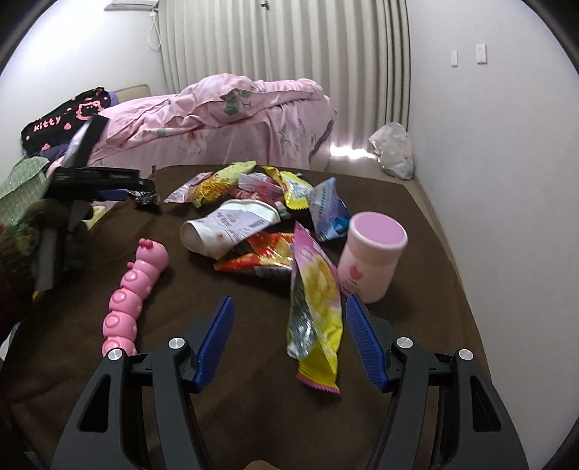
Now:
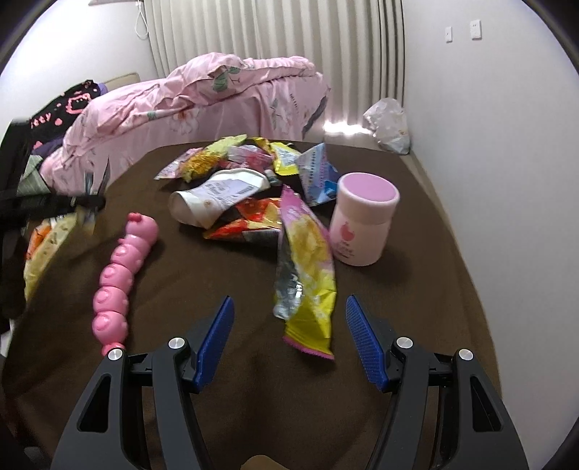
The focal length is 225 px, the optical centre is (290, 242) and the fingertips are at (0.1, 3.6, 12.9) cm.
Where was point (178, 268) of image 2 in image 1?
[188, 297]
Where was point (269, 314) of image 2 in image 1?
[282, 350]
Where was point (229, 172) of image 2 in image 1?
[240, 202]
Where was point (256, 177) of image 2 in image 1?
[267, 210]
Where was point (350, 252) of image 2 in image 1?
[358, 290]
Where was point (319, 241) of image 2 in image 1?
[329, 280]
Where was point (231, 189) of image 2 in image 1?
[242, 222]
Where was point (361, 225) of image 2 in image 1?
[369, 266]
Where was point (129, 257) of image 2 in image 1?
[138, 283]
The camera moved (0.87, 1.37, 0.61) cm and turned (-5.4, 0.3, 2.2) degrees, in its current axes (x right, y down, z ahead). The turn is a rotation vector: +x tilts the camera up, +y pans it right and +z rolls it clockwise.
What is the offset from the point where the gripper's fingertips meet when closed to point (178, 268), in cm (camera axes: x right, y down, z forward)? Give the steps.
In image 1: (188, 297)
Lens distortion: too large to triangulate
Estimated depth ≈ 18.6 cm
Right of the camera ≈ -10.2 cm
Down from the camera ≈ 2.3 cm
From the fingertips = (right, down, depth) - fingertips = (-10.2, 2.3, 18.6) - (0.1, 3.6, 12.9) = (-10.3, -1.3, 5.7) cm
Would closing now pinch that exact spot? no
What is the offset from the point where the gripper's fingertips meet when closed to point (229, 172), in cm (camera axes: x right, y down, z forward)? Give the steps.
In image 1: (240, 202)
Lens distortion: too large to triangulate
Estimated depth ≈ 25.2 cm
Right of the camera ≈ -7.2 cm
Down from the camera ≈ -8.4 cm
From the fingertips = (right, down, depth) - fingertips = (-7.2, -8.4, 25.2) - (0.1, 3.6, 12.9) = (-7.3, -12.0, 12.3) cm
Would closing now pinch that exact spot? no
